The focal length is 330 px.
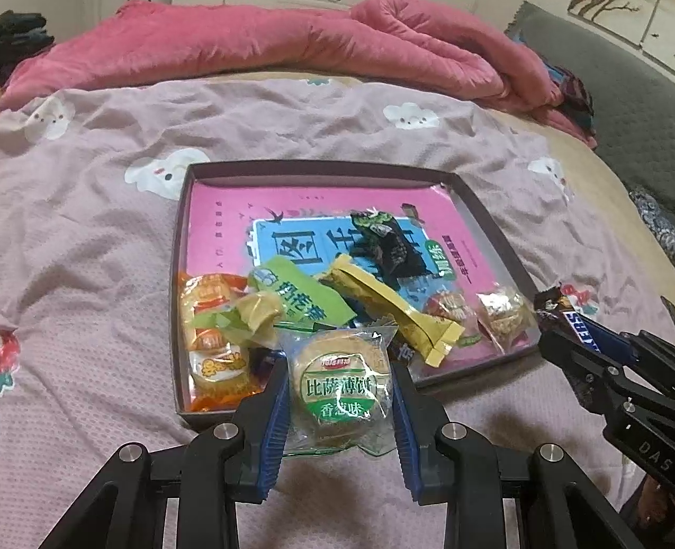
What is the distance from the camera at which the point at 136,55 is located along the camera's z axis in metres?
0.416

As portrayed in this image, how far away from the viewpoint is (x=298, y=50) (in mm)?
569

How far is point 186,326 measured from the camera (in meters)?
0.182

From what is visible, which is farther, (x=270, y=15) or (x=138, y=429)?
(x=270, y=15)

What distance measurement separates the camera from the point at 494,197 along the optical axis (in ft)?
1.230

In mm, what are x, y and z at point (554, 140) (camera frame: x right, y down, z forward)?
(732, -462, 862)

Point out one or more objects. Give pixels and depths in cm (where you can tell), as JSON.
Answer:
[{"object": "clear wrapper", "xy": [337, 388]}, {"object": "shallow dark tray", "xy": [487, 223], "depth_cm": 32.6}, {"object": "mauve sheet", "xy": [59, 250]}]

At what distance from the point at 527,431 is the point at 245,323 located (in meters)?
0.226

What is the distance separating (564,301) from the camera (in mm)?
162

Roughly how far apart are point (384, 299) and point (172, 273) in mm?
143

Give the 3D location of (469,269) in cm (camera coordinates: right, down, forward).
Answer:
(13.0, -0.5, 30.2)

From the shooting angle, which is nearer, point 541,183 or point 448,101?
point 541,183

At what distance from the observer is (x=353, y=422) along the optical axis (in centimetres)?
9.6

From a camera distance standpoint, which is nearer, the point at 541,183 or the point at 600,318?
the point at 600,318

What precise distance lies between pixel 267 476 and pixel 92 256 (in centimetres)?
23.6

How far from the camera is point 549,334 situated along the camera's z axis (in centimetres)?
15.1

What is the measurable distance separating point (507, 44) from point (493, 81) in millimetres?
168

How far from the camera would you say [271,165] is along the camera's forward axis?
0.985ft
